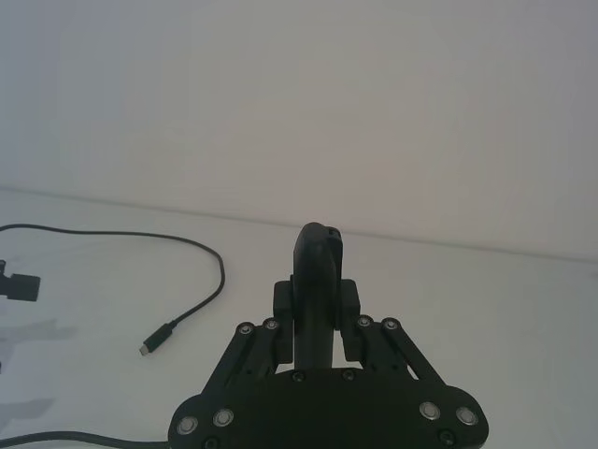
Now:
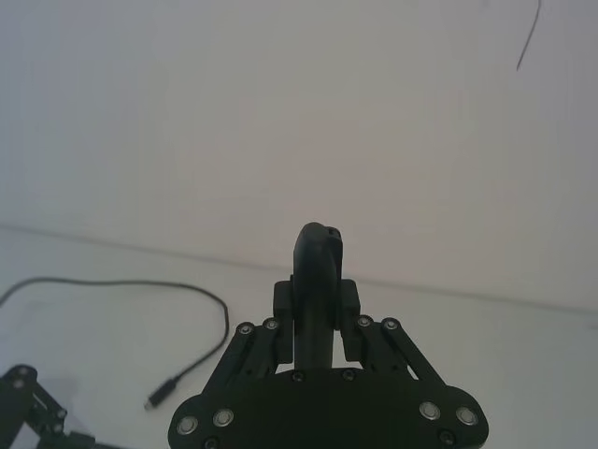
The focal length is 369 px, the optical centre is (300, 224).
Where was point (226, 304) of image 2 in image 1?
[221, 256]
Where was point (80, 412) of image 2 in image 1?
[71, 357]
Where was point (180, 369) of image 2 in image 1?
[176, 315]
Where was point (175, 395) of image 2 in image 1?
[171, 339]
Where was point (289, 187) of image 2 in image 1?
[287, 137]
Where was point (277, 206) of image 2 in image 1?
[275, 158]
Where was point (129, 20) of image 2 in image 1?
out of view
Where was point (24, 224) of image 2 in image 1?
[5, 179]
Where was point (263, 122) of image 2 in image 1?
[261, 65]
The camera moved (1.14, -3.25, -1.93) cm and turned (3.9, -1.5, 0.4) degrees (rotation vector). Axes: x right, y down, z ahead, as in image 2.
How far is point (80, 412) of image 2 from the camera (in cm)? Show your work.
Match in image 1: (71, 357)
Lens distortion: small
With the camera's turn undone = (71, 357) rotated by (-3.9, 1.5, -0.4) degrees = (79, 385)
Parallax in y = 385 - 412 = -27 px
Pixels from centre = 385 - 224 = 161 px
Depth = (focal length * move down - pixels from centre * move ahead) / parallax = (369 * (-3.25) - 161 * (-1.93)) / (-27) = (-1199.25 - (-310.73)) / (-27) = -888.52 / (-27) = 32.9 cm
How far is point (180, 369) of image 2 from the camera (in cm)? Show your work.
Match in image 1: (176, 315)
Lens distortion: small
With the camera's turn undone = (176, 315) rotated by (-3.9, 1.5, -0.4) degrees = (185, 342)
Parallax in y = 342 - 369 = -27 px
Pixels from centre = 342 - 224 = 118 px
Depth = (focal length * move down - pixels from centre * move ahead) / parallax = (369 * (-3.25) - 118 * (-1.93)) / (-27) = (-1199.25 - (-227.74)) / (-27) = -971.51 / (-27) = 36.0 cm
